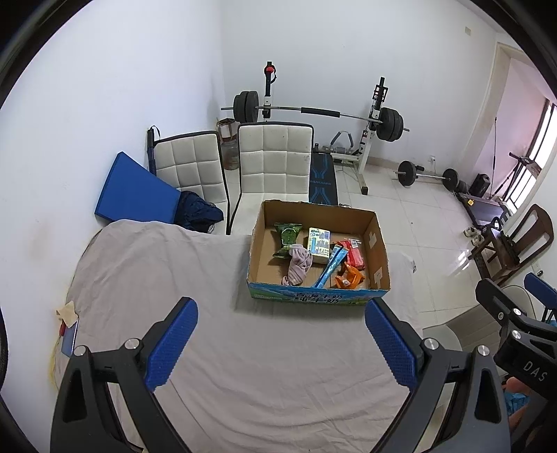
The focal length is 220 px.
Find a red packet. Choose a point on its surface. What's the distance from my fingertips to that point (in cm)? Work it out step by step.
Where the fingertips would meet: at (278, 292), depth ≈ 13.1 cm
Red packet: at (355, 256), depth ≈ 59.4 cm
Forward = object depth − fingertip depth = 59.4 − 13.1 = 46.3 cm
Right of the fingertips ≈ 22.0 cm
Down from the fingertips ≈ 2.1 cm
Straight-line distance = √(forward² + right² + down²) = √(46.3² + 22.0² + 2.1²) = 51.3 cm
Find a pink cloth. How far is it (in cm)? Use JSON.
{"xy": [299, 265], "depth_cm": 55.2}
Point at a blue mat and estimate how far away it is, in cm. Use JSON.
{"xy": [135, 195], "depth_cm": 81.6}
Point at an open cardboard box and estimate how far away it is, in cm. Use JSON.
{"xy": [377, 251], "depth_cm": 56.6}
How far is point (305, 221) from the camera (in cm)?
66.9
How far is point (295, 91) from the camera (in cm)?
174.9
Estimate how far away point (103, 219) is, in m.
0.69
